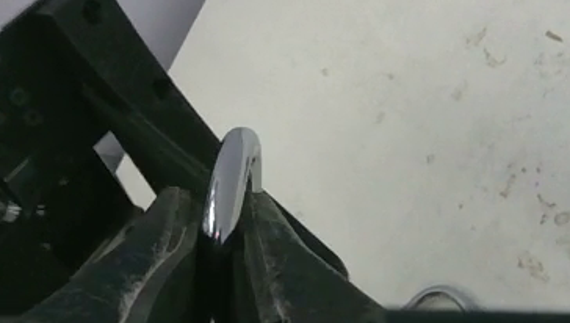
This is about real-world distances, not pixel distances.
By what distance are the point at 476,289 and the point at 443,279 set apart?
2.3 cm

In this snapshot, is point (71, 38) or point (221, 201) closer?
point (221, 201)

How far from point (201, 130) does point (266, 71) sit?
0.43m

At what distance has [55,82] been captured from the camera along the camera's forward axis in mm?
206

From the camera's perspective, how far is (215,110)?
674mm

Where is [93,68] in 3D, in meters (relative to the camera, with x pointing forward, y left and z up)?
(0.197, 0.057, 0.028)

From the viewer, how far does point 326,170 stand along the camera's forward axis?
54.3 cm

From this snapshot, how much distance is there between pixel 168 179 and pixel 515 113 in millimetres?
287

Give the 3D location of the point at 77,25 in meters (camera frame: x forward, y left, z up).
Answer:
(0.195, 0.061, 0.040)

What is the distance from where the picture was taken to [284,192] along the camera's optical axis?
1.884 feet

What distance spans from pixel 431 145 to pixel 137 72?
308mm

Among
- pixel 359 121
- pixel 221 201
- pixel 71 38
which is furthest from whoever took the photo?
pixel 359 121

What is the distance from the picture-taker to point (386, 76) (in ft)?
1.71

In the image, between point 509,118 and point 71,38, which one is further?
point 509,118

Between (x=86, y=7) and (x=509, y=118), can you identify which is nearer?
(x=86, y=7)

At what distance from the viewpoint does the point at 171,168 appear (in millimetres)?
207

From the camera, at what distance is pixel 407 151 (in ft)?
1.61

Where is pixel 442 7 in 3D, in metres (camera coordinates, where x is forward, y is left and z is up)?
(0.496, -0.113, 0.112)

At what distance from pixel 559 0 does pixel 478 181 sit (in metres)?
0.12

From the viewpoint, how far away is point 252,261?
0.10 meters

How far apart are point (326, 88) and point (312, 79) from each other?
21 millimetres

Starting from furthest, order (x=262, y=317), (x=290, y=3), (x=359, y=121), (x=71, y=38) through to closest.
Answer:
(x=290, y=3) → (x=359, y=121) → (x=71, y=38) → (x=262, y=317)

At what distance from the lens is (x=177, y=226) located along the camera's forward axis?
0.381 ft
